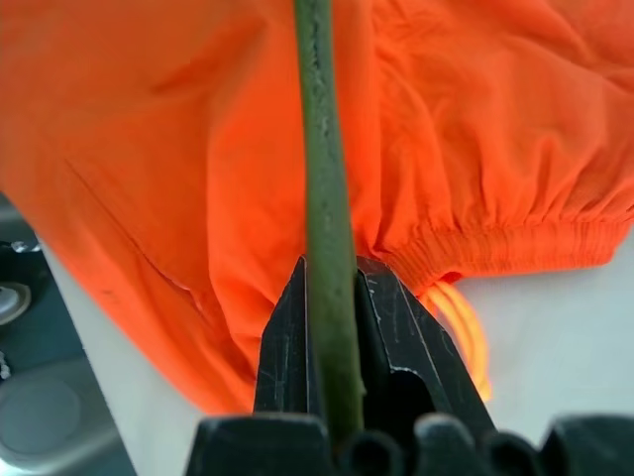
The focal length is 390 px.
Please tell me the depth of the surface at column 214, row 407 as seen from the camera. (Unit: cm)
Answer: 18.6 centimeters
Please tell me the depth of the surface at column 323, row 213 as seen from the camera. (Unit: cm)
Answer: 7.3 centimeters
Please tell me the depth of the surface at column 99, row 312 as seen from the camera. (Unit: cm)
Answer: 20.5 centimeters
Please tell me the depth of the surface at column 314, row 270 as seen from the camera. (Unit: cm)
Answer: 7.3 centimeters
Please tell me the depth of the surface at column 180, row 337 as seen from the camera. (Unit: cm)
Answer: 19.0 centimeters
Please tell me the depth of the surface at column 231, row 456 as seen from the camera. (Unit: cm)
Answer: 4.4 centimeters
